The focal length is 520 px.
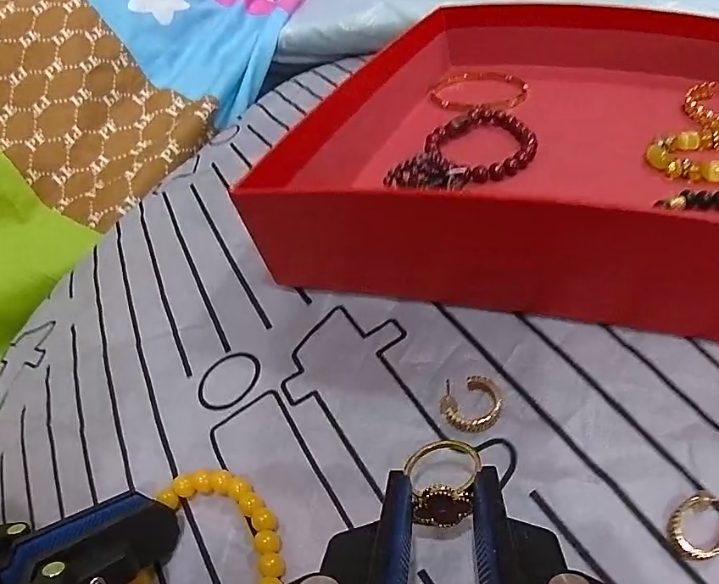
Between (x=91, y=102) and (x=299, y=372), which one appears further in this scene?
(x=91, y=102)

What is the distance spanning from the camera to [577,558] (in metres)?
0.11

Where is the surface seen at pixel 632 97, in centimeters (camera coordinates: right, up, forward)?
(15.6, 12.2, 26.8)

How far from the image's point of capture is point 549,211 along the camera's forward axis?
0.14 meters

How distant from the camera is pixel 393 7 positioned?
1.265 ft

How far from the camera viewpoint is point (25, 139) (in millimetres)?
341

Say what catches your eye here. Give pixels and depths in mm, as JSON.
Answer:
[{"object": "shallow red cardboard tray", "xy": [576, 286], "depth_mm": 152}, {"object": "grey striped bed sheet", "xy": [642, 583], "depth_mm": 101}]

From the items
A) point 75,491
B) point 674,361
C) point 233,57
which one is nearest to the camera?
point 674,361

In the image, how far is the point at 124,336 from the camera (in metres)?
0.23

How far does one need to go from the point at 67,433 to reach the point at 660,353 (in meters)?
0.23

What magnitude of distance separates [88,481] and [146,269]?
0.12 meters

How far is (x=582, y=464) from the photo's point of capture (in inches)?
5.09

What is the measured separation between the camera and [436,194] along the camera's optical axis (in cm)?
14.9

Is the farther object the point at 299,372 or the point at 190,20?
the point at 190,20

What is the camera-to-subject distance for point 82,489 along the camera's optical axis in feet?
0.57

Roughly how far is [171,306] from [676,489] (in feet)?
0.71

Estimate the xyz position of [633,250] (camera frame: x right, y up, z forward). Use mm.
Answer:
(75, 13, 132)

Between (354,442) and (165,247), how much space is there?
173 millimetres
